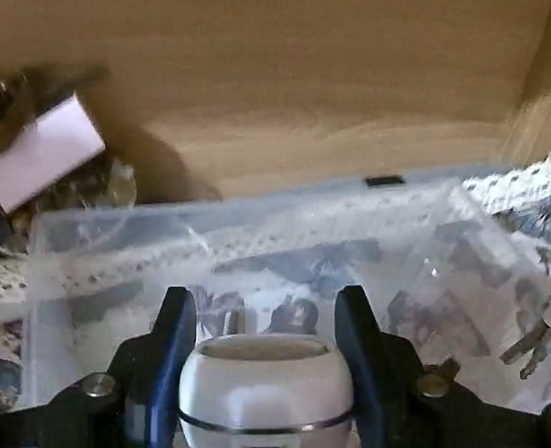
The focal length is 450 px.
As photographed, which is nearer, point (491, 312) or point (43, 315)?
point (43, 315)

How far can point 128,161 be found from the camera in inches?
12.86

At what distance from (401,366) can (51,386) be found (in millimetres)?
142

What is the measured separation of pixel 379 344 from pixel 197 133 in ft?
0.898

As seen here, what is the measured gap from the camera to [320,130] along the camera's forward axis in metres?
0.377

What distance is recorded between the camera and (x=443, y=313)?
0.291m

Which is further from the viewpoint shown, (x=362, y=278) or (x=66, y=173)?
(x=362, y=278)

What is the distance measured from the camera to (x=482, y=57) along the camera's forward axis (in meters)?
0.386

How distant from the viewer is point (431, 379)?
0.081 metres

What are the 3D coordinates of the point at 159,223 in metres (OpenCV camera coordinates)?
(-0.061, 0.000, 0.232)

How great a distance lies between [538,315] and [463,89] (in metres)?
0.230

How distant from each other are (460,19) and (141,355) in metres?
0.382

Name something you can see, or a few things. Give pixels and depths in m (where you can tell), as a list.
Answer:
- white round jar (265, 395): 0.085 m
- keys (532, 343)
- clear plastic box (120, 240)

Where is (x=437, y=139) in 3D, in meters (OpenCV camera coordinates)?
(0.166, -0.084, 0.437)

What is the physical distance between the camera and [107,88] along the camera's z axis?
28.4 centimetres

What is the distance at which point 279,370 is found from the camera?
0.291 feet

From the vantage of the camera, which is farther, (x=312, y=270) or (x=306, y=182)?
(x=306, y=182)

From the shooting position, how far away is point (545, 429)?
0.218 feet
